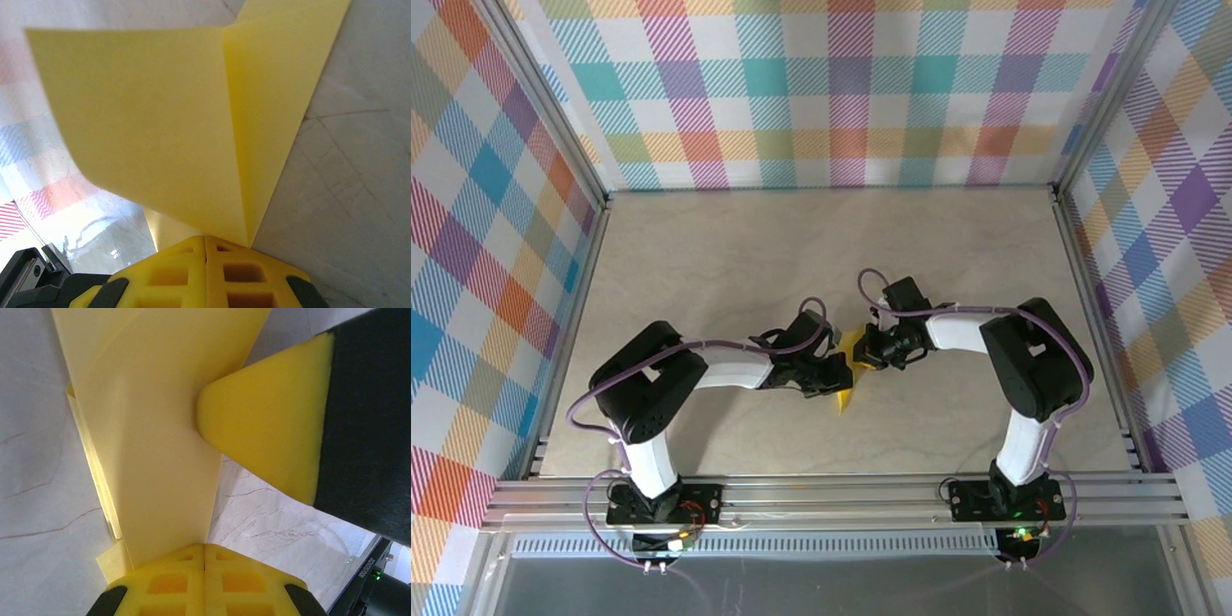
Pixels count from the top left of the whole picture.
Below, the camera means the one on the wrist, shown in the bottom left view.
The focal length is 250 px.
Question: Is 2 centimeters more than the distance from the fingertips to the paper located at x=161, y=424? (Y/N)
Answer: N

